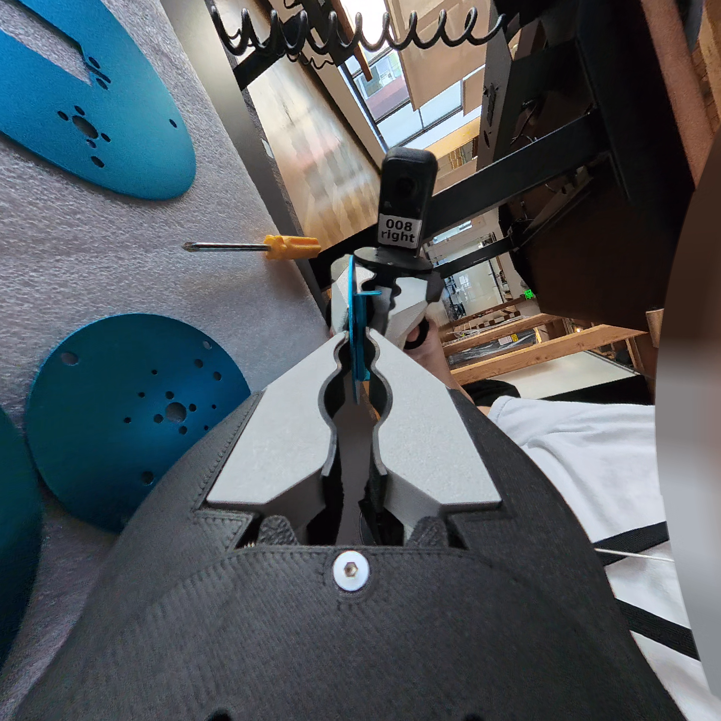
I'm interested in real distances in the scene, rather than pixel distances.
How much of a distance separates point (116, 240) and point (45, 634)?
0.122m

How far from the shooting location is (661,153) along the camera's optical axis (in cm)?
43.8

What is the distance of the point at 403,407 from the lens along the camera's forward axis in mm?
89

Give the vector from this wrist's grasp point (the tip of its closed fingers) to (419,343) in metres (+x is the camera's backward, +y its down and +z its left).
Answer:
(-0.142, -0.002, -0.058)

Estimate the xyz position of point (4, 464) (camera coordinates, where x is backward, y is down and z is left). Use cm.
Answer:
(-7.2, 2.5, 8.5)

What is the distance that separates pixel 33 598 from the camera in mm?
71

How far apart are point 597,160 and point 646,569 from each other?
23.87 inches

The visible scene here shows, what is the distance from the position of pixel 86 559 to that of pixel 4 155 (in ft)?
0.406

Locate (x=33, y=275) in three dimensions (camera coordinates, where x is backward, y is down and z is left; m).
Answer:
(-0.091, -0.026, 0.099)

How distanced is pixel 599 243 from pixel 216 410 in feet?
2.880

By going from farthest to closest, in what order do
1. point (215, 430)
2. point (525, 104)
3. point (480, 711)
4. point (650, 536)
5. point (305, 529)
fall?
point (525, 104), point (650, 536), point (305, 529), point (215, 430), point (480, 711)

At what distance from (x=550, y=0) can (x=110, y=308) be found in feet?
3.063

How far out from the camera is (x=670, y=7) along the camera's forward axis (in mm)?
382

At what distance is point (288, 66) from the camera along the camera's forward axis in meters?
2.976

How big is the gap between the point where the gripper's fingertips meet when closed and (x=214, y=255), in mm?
90

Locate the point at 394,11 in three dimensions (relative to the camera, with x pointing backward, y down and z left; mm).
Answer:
(-3452, -3979, -392)

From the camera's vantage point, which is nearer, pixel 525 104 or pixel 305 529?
pixel 305 529

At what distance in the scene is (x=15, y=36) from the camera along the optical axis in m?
0.109

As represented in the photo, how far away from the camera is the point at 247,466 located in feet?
0.237

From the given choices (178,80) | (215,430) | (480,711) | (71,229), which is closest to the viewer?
(480,711)

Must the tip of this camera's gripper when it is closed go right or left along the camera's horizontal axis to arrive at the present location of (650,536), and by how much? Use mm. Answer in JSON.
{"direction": "right", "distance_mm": 207}

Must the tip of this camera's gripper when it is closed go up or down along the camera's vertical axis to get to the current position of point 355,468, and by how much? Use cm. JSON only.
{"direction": "down", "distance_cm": 9.7}

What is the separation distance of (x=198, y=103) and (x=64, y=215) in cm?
15.2

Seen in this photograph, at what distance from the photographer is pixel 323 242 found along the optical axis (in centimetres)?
232.9

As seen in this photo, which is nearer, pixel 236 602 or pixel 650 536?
pixel 236 602

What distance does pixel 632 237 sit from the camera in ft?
1.831

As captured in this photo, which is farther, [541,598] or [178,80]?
[178,80]
